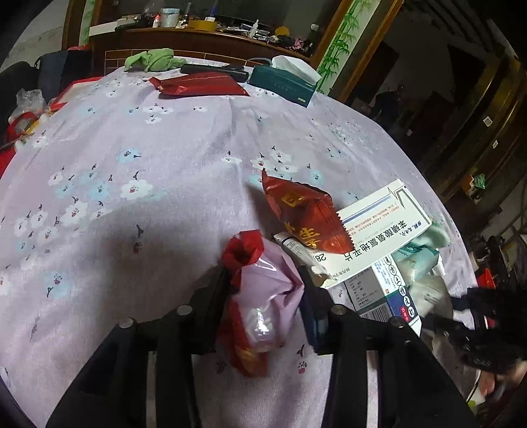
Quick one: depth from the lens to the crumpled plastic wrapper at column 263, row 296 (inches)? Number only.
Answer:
3.3
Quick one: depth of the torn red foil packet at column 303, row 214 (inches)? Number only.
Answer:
4.8
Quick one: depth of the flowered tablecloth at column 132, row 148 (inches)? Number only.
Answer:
6.5
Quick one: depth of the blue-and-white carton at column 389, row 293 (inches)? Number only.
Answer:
4.7
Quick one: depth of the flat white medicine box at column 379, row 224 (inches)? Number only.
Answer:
5.1
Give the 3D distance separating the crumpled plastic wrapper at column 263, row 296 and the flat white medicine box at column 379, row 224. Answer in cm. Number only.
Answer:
10.1
